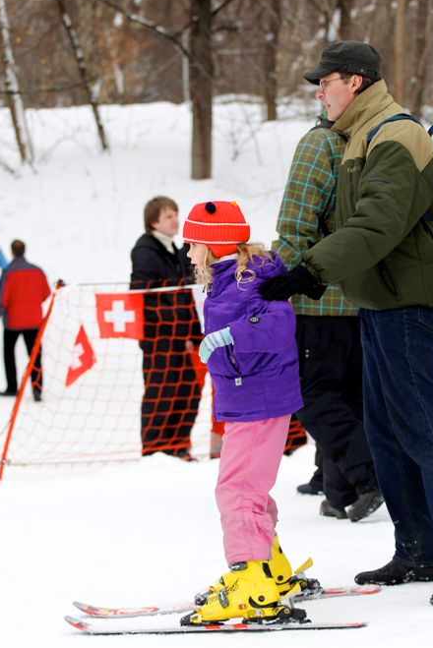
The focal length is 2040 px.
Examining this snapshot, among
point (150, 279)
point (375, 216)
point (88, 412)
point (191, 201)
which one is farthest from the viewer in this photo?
point (191, 201)

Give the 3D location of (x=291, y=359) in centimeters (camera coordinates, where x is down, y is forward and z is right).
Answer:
(12, 671, 25)

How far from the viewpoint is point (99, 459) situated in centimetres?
1545

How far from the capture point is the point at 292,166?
9084 millimetres

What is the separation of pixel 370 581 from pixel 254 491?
87 centimetres

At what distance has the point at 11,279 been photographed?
2200cm

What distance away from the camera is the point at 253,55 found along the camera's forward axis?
5543 centimetres

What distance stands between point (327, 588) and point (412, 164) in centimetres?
179

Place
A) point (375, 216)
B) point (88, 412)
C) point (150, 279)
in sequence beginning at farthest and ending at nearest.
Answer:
1. point (88, 412)
2. point (150, 279)
3. point (375, 216)

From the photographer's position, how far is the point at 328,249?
19.8 feet

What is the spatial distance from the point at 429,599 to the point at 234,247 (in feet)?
4.38

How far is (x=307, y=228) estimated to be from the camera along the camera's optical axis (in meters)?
9.04

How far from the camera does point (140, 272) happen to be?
14.1 meters

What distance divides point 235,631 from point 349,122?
5.73ft

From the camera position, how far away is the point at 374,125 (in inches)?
261

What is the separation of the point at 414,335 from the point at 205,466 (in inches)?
256

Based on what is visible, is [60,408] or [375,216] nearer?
[375,216]

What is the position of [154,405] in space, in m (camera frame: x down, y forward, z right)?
(0.57, 14.25, -0.44)

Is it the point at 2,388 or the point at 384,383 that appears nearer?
the point at 384,383

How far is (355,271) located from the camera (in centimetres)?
610

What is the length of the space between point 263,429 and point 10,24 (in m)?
31.9

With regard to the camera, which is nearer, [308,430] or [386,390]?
[386,390]

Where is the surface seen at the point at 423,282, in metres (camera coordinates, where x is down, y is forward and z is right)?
(-0.13, 6.45, 0.66)
